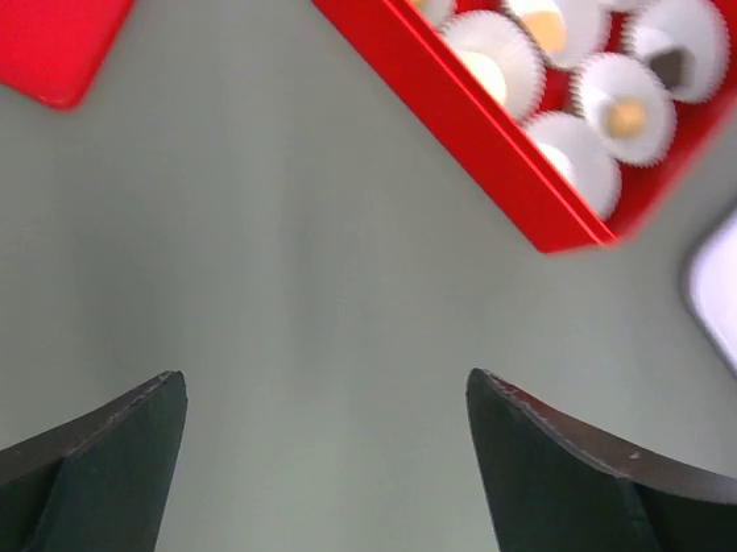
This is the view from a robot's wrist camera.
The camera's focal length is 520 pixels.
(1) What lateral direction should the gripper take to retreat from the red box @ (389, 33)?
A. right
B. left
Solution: B. left
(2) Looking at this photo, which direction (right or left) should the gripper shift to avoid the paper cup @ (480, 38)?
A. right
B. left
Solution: B. left
